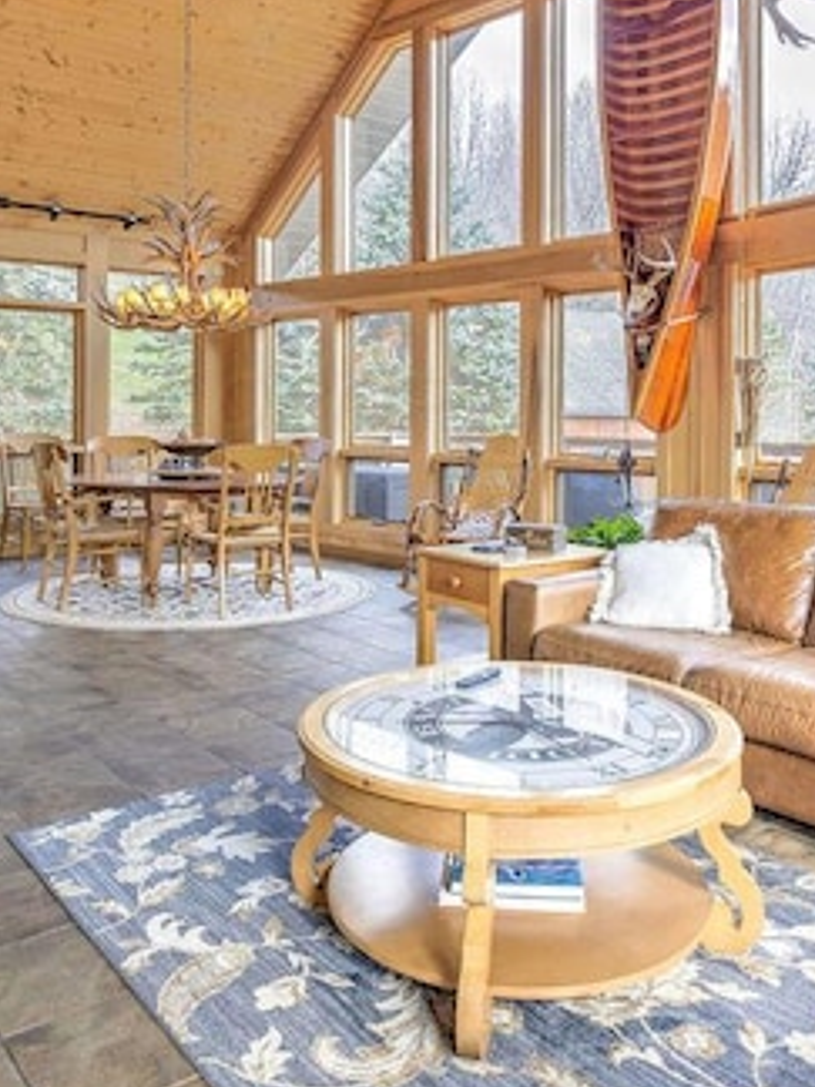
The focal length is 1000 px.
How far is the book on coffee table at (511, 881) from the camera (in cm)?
227.5
